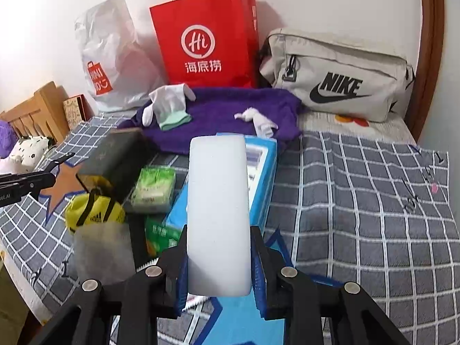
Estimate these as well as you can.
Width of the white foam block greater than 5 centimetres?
Nope
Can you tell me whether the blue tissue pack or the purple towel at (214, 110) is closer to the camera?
The blue tissue pack
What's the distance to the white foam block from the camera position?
10.4 centimetres
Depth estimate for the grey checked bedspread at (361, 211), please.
23.4 centimetres
